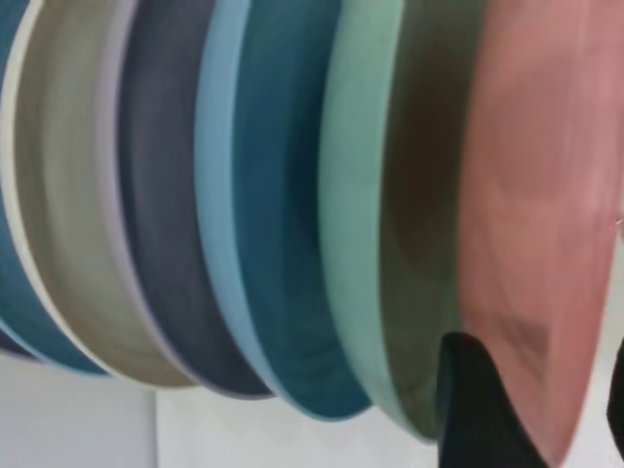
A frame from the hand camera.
> Give the 3D distance separating the green plate at (361, 195) and the surface at (106, 286).
11.9 centimetres
> Could you estimate how much farther the surface at (30, 303) is from the camera than the green plate at (361, 195)?
8.4 centimetres
> Tell which is farther away: the surface at (214, 62) or the surface at (328, 410).
the surface at (328, 410)
> Of the surface at (65, 152) and the surface at (286, 90), which one is farther from the camera?
the surface at (65, 152)
